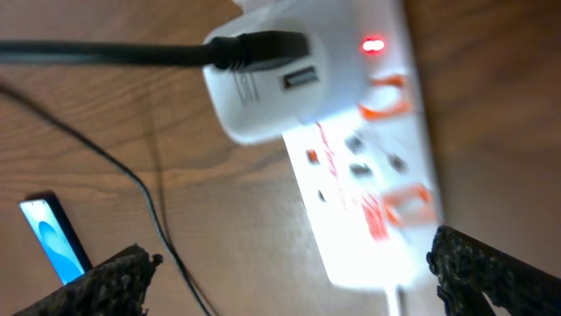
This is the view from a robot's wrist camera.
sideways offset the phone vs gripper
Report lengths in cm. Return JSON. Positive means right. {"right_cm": -27.5}
